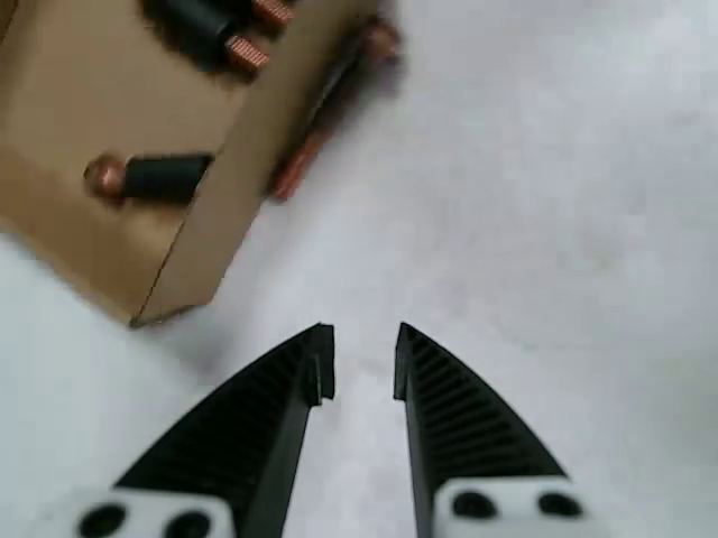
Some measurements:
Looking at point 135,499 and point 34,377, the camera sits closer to point 135,499.
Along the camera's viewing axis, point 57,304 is 9.7 inches out.
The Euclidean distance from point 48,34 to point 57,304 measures 4.9 inches.
